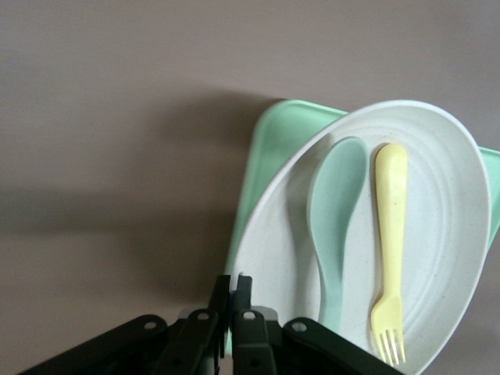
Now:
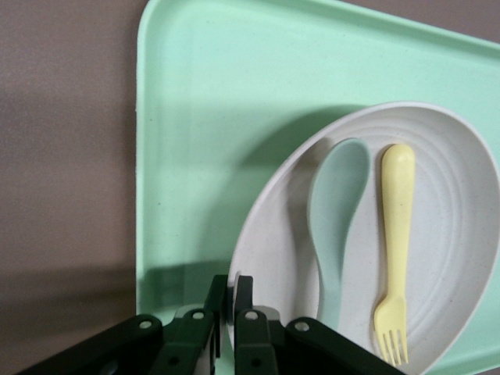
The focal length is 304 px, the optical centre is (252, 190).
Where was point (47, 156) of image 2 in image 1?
[199, 181]
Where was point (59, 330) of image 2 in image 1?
[185, 271]
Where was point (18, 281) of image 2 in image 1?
[172, 243]
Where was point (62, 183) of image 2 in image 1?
[202, 195]
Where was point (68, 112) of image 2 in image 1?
[212, 160]
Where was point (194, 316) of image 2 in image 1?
on the gripper
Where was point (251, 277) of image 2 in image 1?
moved
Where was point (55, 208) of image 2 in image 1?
[197, 207]
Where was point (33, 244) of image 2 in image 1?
[183, 224]
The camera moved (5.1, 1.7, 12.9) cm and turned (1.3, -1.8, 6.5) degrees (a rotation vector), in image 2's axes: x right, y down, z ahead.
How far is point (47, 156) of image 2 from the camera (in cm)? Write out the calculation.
In image 1: (199, 181)
Lens distortion: small
Corrected for the turn = (199, 181) rotated by (-1.3, 1.8, -6.5) degrees = (208, 193)
Parallax in x = 208 − 47 = 161 px
Pixels from centre = 208 − 252 = -44 px
Depth = (focal length × move right − pixels from centre × move ahead) / parallax = (304 × 5.1 − (-44) × 12.9) / 161 = (1550.4 − (-567.6)) / 161 = 2118 / 161 = 13.2 cm
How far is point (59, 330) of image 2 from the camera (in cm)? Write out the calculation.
In image 1: (185, 271)
Lens distortion: small
Corrected for the turn = (185, 271) rotated by (-1.3, 1.8, -6.5) degrees = (204, 284)
Parallax in x = 204 − 59 = 145 px
Pixels from centre = 204 − 252 = -48 px
Depth = (focal length × move right − pixels from centre × move ahead) / parallax = (304 × 5.1 − (-48) × 12.9) / 145 = (1550.4 − (-619.2)) / 145 = 2169.6 / 145 = 15.0 cm
